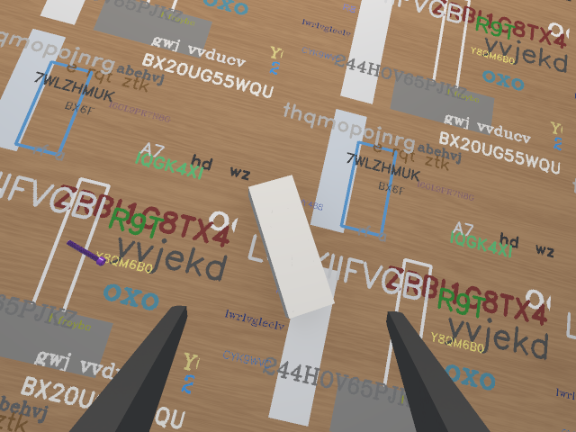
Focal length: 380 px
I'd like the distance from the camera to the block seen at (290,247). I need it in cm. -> Roughly 20.1 centimeters.
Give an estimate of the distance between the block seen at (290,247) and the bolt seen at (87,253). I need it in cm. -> Roughly 11.0 centimeters.
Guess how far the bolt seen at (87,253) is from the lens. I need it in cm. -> Roughly 20.6 centimeters.
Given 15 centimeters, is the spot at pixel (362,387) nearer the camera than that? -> No.
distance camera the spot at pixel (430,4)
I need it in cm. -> Roughly 26.8 centimeters.
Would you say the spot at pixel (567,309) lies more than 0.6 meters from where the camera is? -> No.
